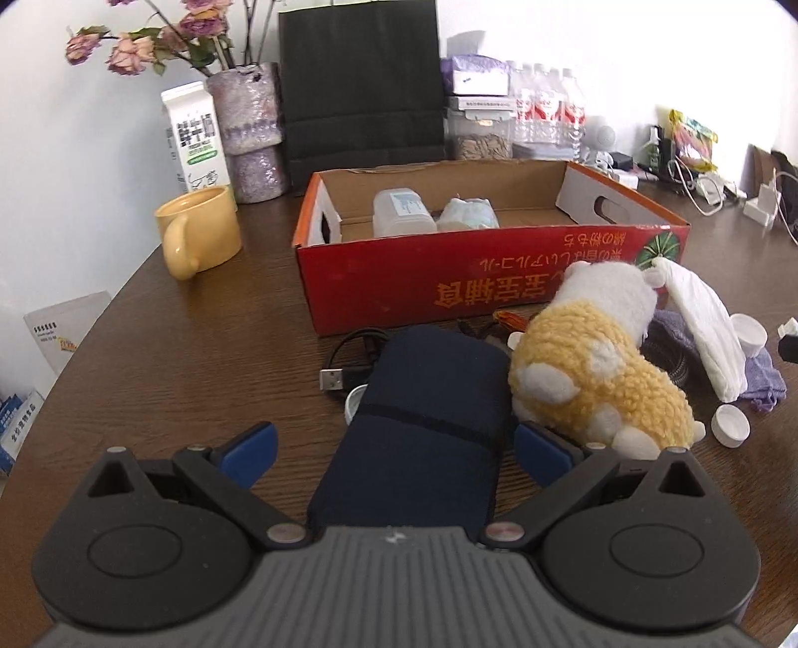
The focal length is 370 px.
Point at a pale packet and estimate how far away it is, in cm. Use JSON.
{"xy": [469, 215], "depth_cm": 29.4}
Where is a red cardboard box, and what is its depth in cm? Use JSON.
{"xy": [449, 279], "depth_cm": 24.5}
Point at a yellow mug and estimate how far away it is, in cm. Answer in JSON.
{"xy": [200, 232], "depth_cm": 34.9}
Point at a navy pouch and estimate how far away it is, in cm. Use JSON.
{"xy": [424, 429], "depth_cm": 15.4}
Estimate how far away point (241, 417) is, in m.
0.21
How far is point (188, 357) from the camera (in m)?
0.26
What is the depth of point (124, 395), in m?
0.23
